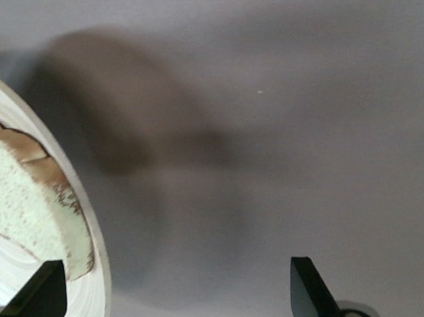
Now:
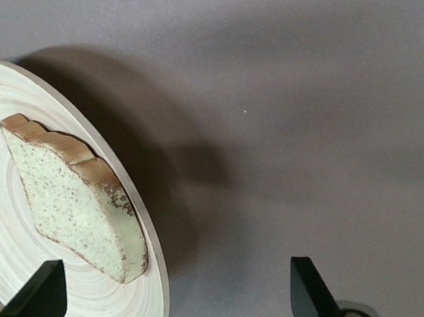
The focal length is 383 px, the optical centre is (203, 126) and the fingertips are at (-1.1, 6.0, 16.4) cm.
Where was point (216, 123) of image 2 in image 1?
[225, 110]
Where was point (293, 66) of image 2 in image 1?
[301, 53]
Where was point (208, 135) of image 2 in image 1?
[213, 123]
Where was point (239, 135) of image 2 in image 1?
[243, 123]
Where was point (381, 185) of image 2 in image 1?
[381, 166]
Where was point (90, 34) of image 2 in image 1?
[116, 25]
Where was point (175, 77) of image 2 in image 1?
[191, 65]
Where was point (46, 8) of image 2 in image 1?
[76, 2]
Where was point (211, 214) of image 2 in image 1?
[207, 197]
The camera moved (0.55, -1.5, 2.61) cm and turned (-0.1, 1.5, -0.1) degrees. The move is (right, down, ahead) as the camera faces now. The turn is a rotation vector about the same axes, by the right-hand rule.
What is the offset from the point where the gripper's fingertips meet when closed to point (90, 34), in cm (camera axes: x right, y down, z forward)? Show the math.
In image 1: (116, 25)
Lens distortion: small
Corrected for the turn = (116, 25) rotated by (0.1, -1.5, 0.1) degrees = (106, 23)
Parallax in x = 106 − 90 = 16 px
Pixels from centre = 106 − 203 = -97 px
Depth = (focal length × move right − pixels from centre × move ahead) ÷ parallax = (383 × 0.55 − (-97) × 2.61) ÷ 16 = (210.65 − (-253.17)) ÷ 16 = 463.82 ÷ 16 = 29.0 cm
Right of the camera = (x − centre x) × depth ÷ focal length = (90 − 203) × 29.0 ÷ 383 = -8.6 cm
Down from the camera = (y − centre y) × depth ÷ focal length = (34 − 126) × 29.0 ÷ 383 = -7.0 cm
From the fingertips = (right, down, depth) − fingertips = (-8.6, -7.0, 29.0) − (-1.1, 6.0, 16.4) = (-7.5, -13.0, 12.6) cm
Between the fingers? no
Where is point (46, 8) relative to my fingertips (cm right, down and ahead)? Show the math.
In image 1: (76, 2)
Lens distortion: small
Corrected for the turn = (76, 2) rotated by (0.1, -1.5, 0.1) degrees = (65, 0)
Parallax in x = 65 − 46 = 19 px
Pixels from centre = 65 − 203 = -138 px
Depth = (focal length × move right − pixels from centre × move ahead) ÷ parallax = (383 × 0.55 − (-138) × 2.61) ÷ 19 = (210.65 − (-360.18)) ÷ 19 = 570.83 ÷ 19 = 30.0 cm
Right of the camera = (x − centre x) × depth ÷ focal length = (46 − 203) × 30.0 ÷ 383 = -12.3 cm
Down from the camera = (y − centre y) × depth ÷ focal length = (8 − 126) × 30.0 ÷ 383 = -9.2 cm
From the fingertips = (right, down, depth) − fingertips = (-12.3, -9.2, 30.0) − (-1.1, 6.0, 16.4) = (-11.2, -15.2, 13.6) cm
Between the fingers? no
